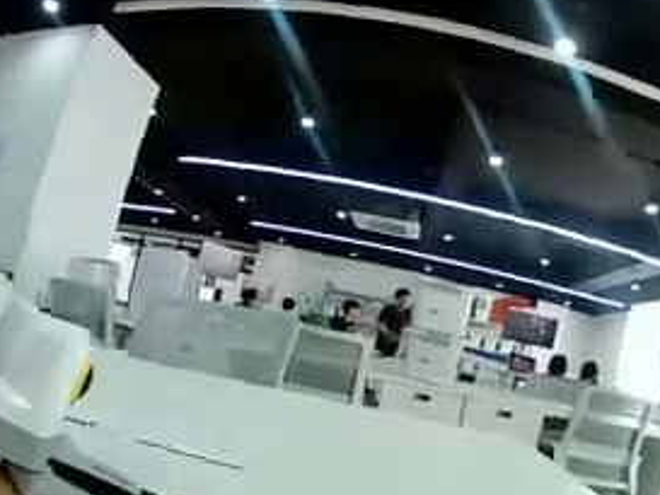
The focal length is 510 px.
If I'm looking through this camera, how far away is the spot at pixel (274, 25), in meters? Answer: 3.431 meters
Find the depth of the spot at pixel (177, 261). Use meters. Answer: 2.666 meters
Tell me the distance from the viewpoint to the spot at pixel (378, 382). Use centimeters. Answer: 236.8 centimeters
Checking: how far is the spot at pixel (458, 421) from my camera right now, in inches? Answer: 89.2 inches
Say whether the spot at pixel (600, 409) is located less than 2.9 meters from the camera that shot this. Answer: Yes
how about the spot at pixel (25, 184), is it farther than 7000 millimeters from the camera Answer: No
